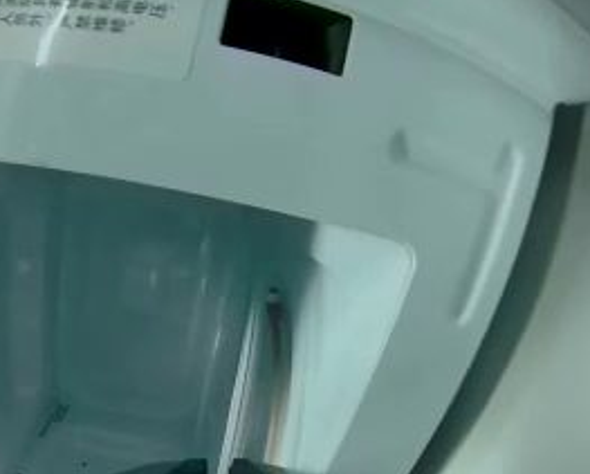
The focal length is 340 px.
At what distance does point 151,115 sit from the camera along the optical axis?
53 millimetres

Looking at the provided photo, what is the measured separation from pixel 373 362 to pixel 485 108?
0.186 ft

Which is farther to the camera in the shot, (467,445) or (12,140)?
(467,445)

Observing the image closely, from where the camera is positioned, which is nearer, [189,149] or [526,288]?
[189,149]

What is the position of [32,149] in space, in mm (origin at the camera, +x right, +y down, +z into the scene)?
(-45, -18, 49)

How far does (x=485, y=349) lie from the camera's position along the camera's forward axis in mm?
89

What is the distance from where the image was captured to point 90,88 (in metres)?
0.05

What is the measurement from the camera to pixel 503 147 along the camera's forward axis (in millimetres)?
68

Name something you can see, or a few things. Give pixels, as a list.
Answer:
- turntable plate (241,398)

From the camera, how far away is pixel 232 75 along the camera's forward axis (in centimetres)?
5.5

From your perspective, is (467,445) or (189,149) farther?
(467,445)

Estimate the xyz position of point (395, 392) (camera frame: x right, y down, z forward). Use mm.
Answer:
(24, 35, 73)

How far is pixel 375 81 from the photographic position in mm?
60

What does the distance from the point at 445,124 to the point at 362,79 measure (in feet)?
0.06

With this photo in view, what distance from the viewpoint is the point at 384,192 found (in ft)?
0.21

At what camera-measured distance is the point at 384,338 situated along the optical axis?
70 millimetres
